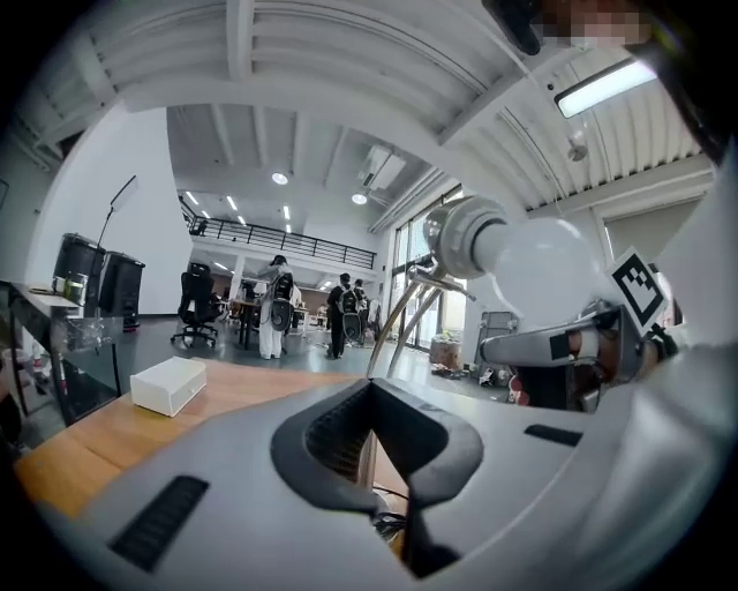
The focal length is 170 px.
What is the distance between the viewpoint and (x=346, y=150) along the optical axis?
469.4cm

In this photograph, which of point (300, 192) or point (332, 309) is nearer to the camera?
point (332, 309)

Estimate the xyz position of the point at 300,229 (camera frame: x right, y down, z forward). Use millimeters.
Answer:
(-2939, -2814, 6922)

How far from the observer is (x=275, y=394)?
568 millimetres

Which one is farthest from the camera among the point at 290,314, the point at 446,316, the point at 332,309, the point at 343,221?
the point at 343,221

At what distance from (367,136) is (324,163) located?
2.018 meters

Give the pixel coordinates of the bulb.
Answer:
(541, 262)

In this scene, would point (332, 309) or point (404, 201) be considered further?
point (404, 201)

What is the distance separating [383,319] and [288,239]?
4.847m

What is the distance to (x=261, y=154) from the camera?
15.130ft

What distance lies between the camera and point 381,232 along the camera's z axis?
7421 mm

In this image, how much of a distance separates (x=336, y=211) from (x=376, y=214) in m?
1.790

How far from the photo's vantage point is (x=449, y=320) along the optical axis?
3.947m

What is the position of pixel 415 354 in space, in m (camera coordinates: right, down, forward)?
(1.182, 1.528, 4.183)

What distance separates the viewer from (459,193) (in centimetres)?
407.9

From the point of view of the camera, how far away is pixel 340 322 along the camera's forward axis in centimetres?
302.6

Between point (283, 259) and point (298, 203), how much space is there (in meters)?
5.300

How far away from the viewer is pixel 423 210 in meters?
5.493
